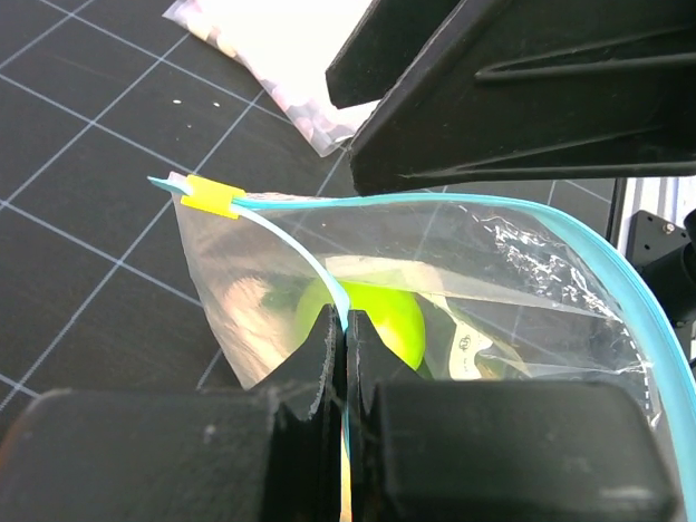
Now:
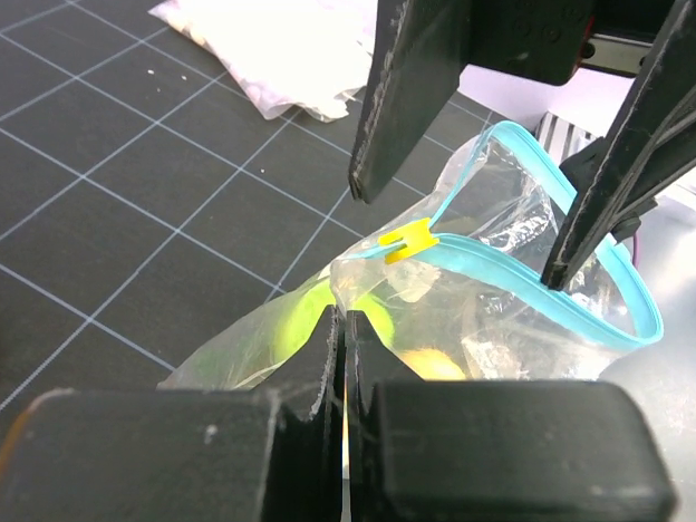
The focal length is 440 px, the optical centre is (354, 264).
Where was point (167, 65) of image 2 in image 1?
[195, 88]
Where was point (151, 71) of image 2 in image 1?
[177, 101]
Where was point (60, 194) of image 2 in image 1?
[97, 291]
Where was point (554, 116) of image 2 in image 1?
hidden
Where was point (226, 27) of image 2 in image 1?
[259, 30]
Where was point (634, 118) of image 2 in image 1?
moved
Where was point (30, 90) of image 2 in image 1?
[43, 149]
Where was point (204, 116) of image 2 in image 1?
[247, 157]
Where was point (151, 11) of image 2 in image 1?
[165, 14]
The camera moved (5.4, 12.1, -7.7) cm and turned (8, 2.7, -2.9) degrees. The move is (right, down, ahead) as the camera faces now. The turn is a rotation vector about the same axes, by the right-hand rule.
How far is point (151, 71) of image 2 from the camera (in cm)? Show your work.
Match in image 1: (177, 101)
Lens distortion: small
Without the rotation = (177, 101) rotated by (-8, -2.7, 2.9) degrees = (167, 156)
Parallax in y = 156 - 71 = 85 px
Pixels from centre = 156 - 264 = -108 px
Depth = (focal length * move down - pixels from centre * move ahead) / parallax = (440 * 12.1 - (-108) * (-7.7)) / 85 = (5324 - 831.6) / 85 = 4492.4 / 85 = 52.9 cm
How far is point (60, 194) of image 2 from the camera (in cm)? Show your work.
Match in image 1: (97, 291)
Lens distortion: small
Without the rotation = (97, 291) rotated by (-8, -2.7, 2.9) degrees = (61, 341)
Parallax in y = 341 - 194 = 147 px
Pixels from centre = 341 - 264 = 77 px
Depth = (focal length * move down - pixels from centre * move ahead) / parallax = (440 * 12.1 - 77 * (-7.7)) / 147 = (5324 - (-592.9)) / 147 = 5916.9 / 147 = 40.3 cm
